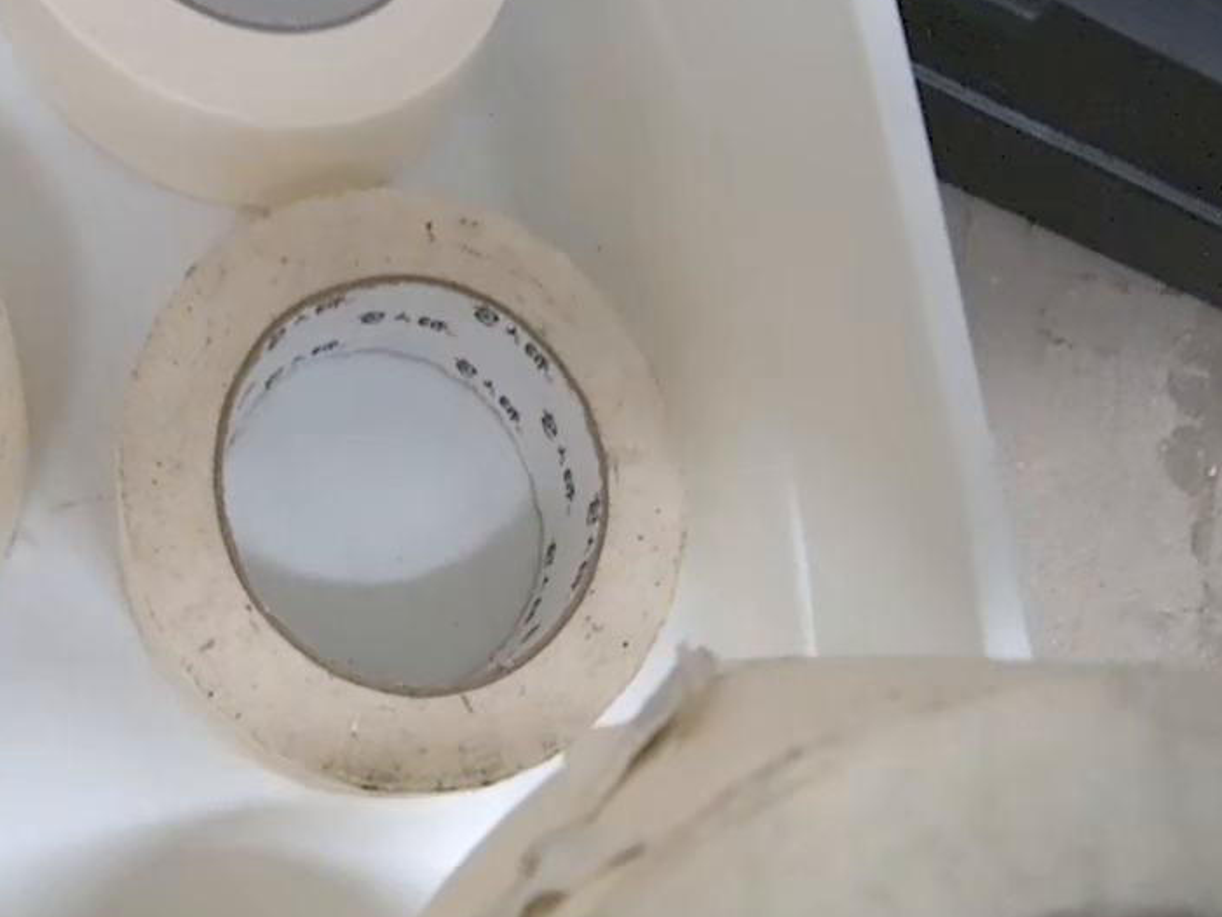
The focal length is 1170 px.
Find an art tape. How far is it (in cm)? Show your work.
Position in the image: (359, 276)
Opposite edges: (390, 192), (410, 790)
Size in the image = √((410 - 390)² + (790 - 192)²) = 598 px
True size ≈ 11.4 cm
Distance = focal length · true size / size in the image = 1170 · 11.4 / 598 = 22.3 cm
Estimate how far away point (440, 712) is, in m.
0.226
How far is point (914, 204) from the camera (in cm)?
20.9
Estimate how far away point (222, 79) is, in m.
0.236
